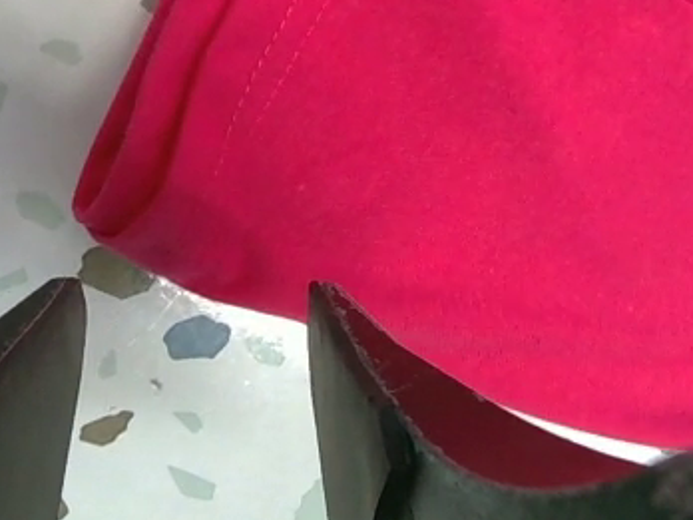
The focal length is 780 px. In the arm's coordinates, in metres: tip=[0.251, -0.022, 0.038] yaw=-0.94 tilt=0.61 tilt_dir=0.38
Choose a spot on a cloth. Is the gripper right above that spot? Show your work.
Cloth: at (494, 62)
Where the gripper would land: (176, 245)
Gap right in the image ≈ 0.074 m
Gap up in the image ≈ 0.040 m
Image right, in the arm's axes = (cos(yaw), sin(yaw)) = (cos(-0.94), sin(-0.94)) = (0.590, -0.808)
Image up, in the arm's axes = (-sin(yaw), cos(yaw)) = (0.808, 0.590)
Move = gap right * image right + gap up * image up = 0.074 * (0.590, -0.808) + 0.040 * (0.808, 0.590) = (0.076, -0.036) m
Target = tip + move = (0.251, -0.022) + (0.076, -0.036) = (0.327, -0.058) m
Length of the move = sqrt(0.076^2 + (-0.036)^2) = 0.084 m
Lined up (within 0.02 m)? 0.084 >= 0.02, so no
